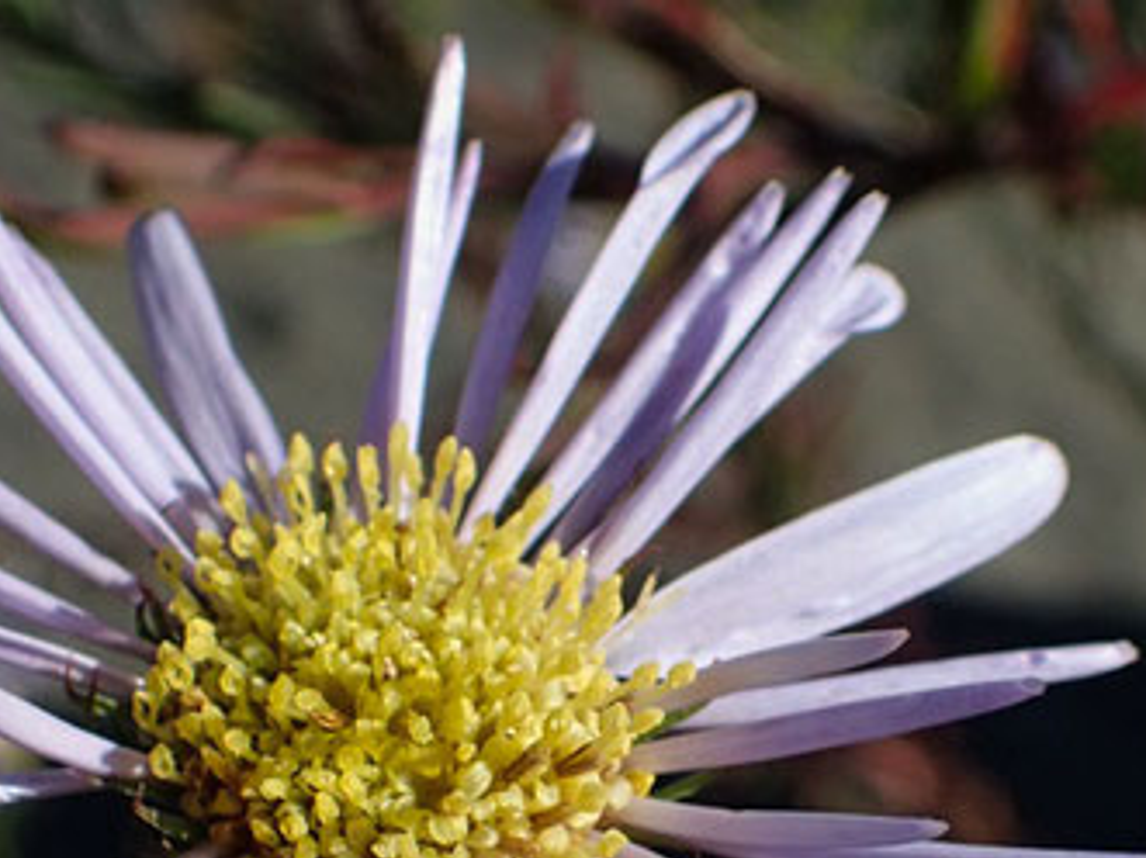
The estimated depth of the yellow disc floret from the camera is 7 cm.
